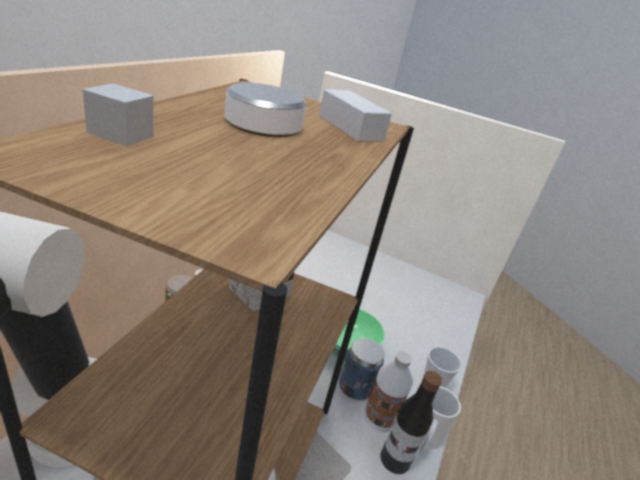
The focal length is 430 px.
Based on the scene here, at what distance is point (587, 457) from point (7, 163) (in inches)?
94.93

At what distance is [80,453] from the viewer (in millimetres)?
436

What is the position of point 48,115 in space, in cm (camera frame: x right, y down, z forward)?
(-48.1, -22.0, 76.7)

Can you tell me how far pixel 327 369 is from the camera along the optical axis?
993mm

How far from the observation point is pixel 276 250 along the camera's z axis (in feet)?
0.885

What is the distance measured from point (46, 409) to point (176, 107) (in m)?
0.356

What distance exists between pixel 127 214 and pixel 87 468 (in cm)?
30.4

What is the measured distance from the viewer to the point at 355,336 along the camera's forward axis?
109.8 cm

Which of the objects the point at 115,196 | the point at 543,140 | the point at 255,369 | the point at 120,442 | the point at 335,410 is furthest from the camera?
the point at 543,140

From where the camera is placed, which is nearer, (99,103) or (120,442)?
(99,103)

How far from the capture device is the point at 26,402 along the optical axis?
2.160ft

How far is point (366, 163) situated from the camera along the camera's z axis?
0.434 meters

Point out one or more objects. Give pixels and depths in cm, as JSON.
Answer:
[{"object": "bottle", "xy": [389, 393], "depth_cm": 82.2}, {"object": "jar", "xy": [361, 368], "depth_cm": 88.4}, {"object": "block", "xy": [355, 115], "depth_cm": 48.5}]

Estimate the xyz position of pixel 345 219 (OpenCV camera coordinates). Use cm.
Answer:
(8.8, -7.1, 149.5)

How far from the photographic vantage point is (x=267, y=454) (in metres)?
0.472

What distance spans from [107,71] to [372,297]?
85.8 centimetres

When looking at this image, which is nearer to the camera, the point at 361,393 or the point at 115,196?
the point at 115,196

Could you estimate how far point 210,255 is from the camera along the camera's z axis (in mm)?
252
